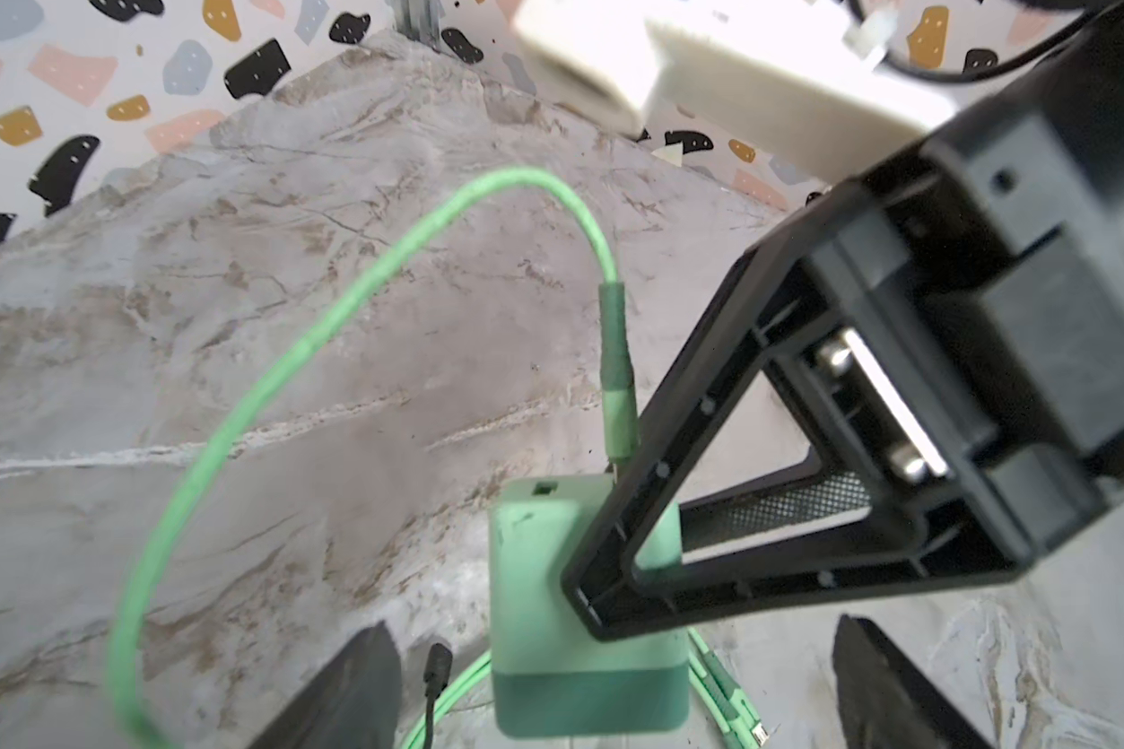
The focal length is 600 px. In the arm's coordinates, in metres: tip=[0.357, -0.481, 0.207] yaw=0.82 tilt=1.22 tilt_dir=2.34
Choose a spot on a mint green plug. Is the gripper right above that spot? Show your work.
Mint green plug: at (572, 617)
Going straight down, the gripper lands at: (596, 703)
Offset right in the image ≈ -0.006 m
Offset up in the image ≈ 0.012 m
Image right, in the arm's axes = (cos(yaw), sin(yaw)) = (cos(0.82), sin(0.82)) = (0.682, 0.731)
Image up, in the arm's axes = (-sin(yaw), cos(yaw)) = (-0.731, 0.682)
Move = offset right × image right + offset up × image up = -0.006 × (0.682, 0.731) + 0.012 × (-0.731, 0.682) = (-0.013, 0.004) m
New position = tip + move = (0.357, -0.481) + (-0.013, 0.004) = (0.344, -0.477) m
Distance to move = √((-0.013)² + 0.004²) = 0.014 m
Lined up (within 0.02 m)? 0.014 < 0.02, so yes
